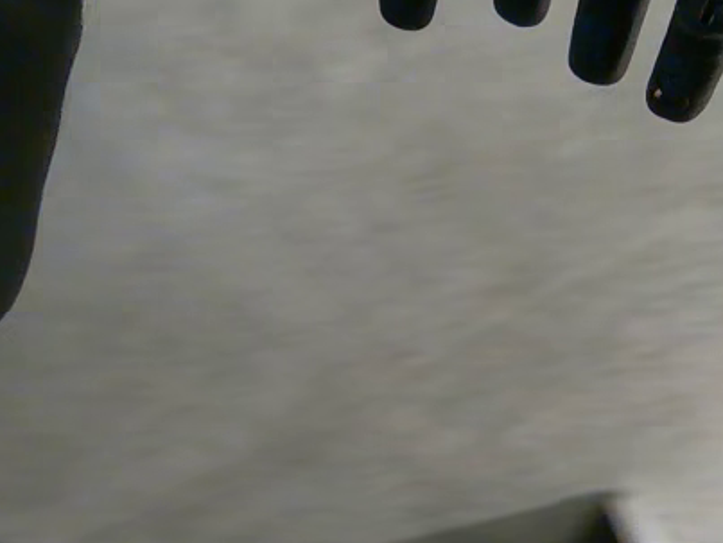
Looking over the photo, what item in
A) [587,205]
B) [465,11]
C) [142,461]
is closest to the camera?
[465,11]

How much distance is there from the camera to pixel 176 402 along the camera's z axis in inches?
34.38

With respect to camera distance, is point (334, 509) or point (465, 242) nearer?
point (465, 242)

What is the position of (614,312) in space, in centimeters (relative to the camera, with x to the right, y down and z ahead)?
(30.7, 5.0, 84.8)

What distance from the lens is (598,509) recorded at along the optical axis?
1.118m

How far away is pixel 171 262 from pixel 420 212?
264 millimetres

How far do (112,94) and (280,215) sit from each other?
194mm

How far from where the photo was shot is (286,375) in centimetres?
86.0

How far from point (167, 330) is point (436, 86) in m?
0.400

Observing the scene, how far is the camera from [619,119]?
2.259 ft

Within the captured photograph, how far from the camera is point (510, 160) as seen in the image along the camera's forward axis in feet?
2.312

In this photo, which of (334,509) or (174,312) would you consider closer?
(174,312)

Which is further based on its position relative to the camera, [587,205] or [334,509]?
[334,509]

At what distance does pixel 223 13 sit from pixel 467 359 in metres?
0.496

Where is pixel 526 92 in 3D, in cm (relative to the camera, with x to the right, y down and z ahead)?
(15.5, -16.8, 66.1)

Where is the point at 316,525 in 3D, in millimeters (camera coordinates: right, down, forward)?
(-67, 386, 1070)

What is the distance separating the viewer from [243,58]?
61.4 centimetres

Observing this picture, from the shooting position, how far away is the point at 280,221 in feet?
2.370

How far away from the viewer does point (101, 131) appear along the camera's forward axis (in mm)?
642

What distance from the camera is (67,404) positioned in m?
0.858

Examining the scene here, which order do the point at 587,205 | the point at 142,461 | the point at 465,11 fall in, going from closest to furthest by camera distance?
the point at 465,11
the point at 587,205
the point at 142,461

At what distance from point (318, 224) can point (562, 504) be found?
0.661 meters

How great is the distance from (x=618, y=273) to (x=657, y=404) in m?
0.267
